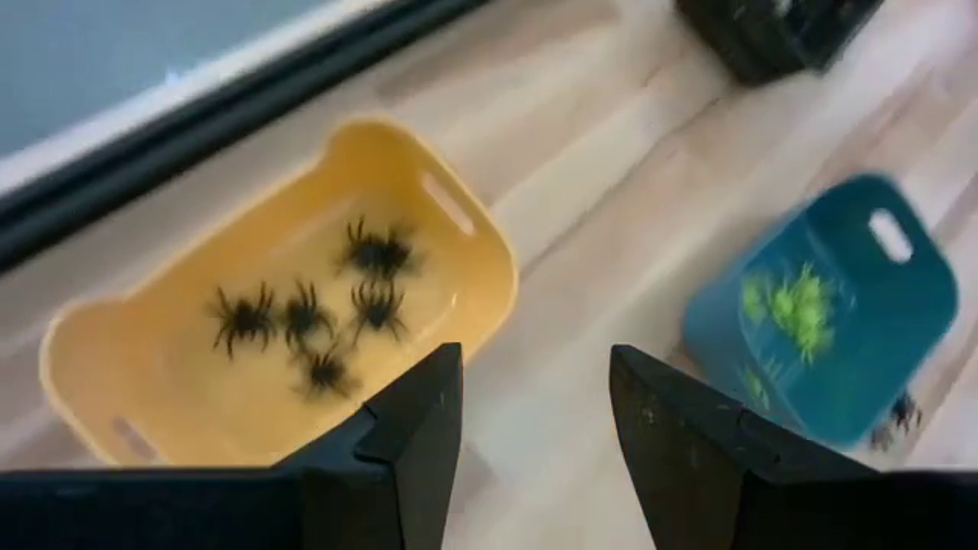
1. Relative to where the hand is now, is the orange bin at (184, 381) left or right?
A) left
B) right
A
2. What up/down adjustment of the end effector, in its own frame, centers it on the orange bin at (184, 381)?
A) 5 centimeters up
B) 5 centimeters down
B
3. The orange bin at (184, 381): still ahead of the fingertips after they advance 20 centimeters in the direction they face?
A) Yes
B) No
B
